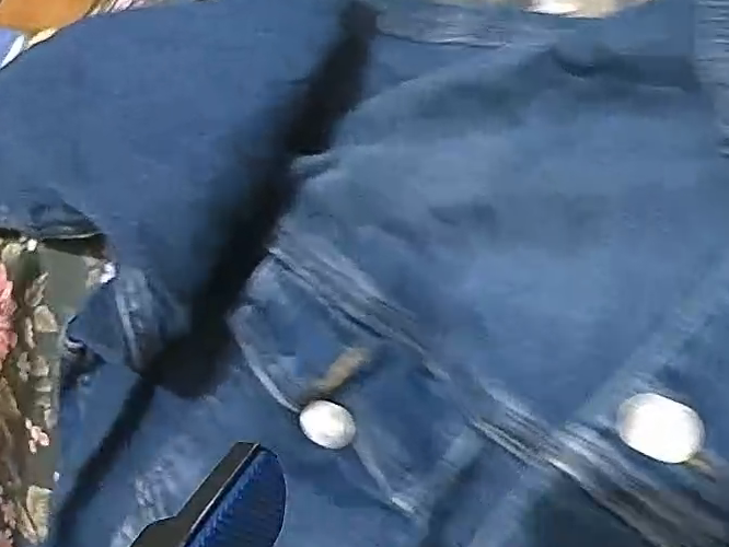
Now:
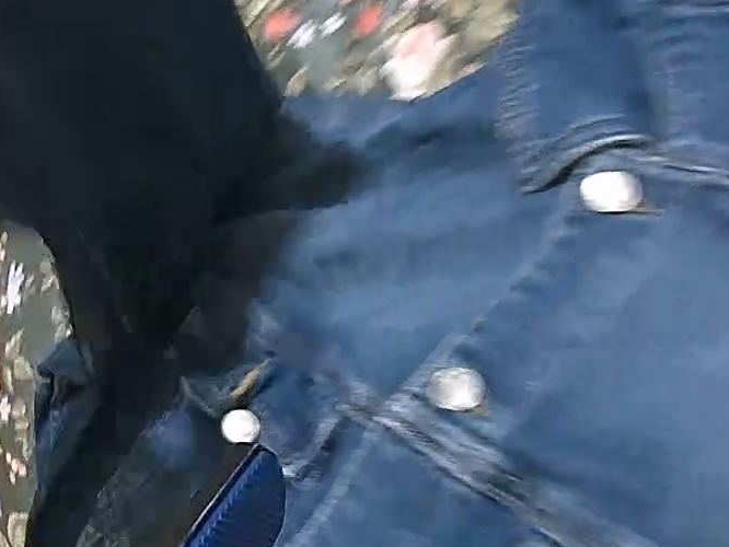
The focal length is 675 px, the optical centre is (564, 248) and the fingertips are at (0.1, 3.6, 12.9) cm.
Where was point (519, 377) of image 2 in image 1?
out of view
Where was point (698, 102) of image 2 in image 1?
out of view
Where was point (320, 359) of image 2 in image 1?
[442, 346]
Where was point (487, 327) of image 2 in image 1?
[699, 343]
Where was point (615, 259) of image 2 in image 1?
out of view
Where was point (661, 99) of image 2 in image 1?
out of view
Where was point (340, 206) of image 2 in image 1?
[470, 144]
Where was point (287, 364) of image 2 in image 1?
[395, 349]
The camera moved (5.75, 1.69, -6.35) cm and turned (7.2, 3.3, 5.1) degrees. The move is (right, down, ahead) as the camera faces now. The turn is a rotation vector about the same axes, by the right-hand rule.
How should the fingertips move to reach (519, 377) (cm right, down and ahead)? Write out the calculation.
Same point in image 1: out of view, so can't triangulate
Estimated depth ≈ 22.7 cm
Right of the camera = (x − centre x) × depth / focal length = (519 − 564) × 22.7 / 675 = -1.5 cm
Down from the camera = (y − centre y) × depth / focal length = (377 − 248) × 22.7 / 675 = 4.3 cm
From the fingertips = (right, down, depth) − fingertips = (-1.5, 4.3, 22.7) − (0.1, 3.6, 12.9) = (-1.6, 0.7, 9.8) cm
Between the fingers? no
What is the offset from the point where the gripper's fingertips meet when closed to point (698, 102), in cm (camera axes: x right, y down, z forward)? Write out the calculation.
Same point in image 1: out of view, so can't triangulate
Estimated depth ≈ 25.7 cm
Right of the camera ≈ 5.3 cm
Down from the camera ≈ -5.7 cm
From the fingertips = (right, down, depth) − fingertips = (5.3, -5.7, 25.7) − (0.1, 3.6, 12.9) = (5.2, -9.3, 12.8) cm
Between the fingers? no
